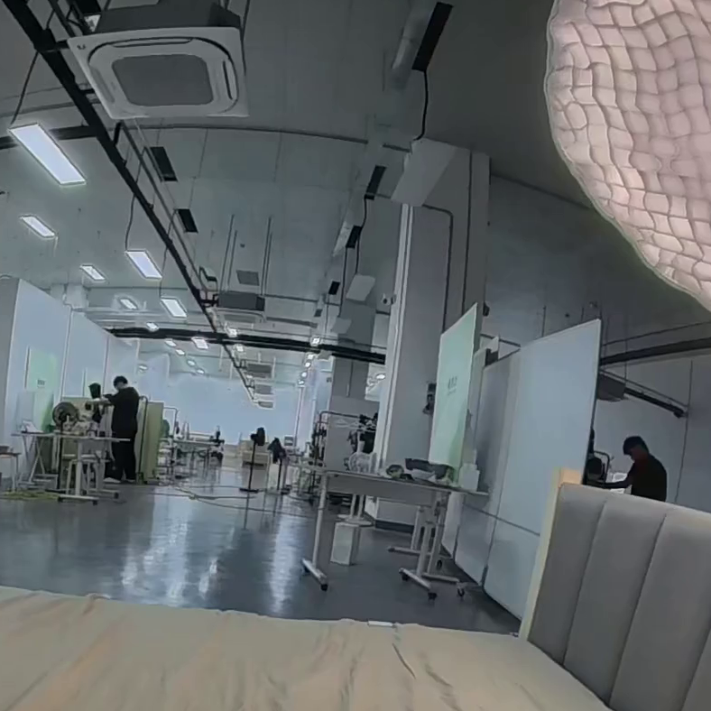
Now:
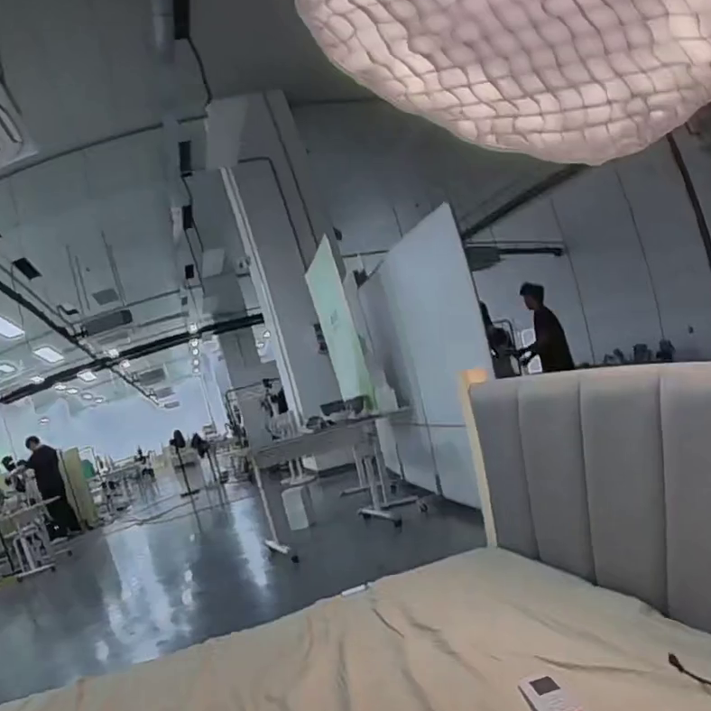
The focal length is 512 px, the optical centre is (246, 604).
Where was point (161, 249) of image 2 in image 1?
[318, 256]
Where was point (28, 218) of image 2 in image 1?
[208, 175]
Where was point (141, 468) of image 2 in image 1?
[212, 449]
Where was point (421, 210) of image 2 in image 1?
[571, 320]
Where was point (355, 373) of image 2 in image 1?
[449, 442]
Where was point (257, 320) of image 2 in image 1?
[377, 359]
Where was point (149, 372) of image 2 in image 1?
[258, 364]
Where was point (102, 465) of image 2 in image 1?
[178, 431]
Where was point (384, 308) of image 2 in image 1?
[502, 394]
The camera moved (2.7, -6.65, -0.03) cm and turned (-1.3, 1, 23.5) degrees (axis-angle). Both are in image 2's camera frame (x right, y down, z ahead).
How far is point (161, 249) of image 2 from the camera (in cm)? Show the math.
Match in image 1: (318, 256)
Lens distortion: too large to triangulate
Depth by eye ≈ 631.6 cm
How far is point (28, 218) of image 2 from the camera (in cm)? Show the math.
Match in image 1: (208, 175)
Lens distortion: too large to triangulate
Depth by eye ≈ 513.2 cm
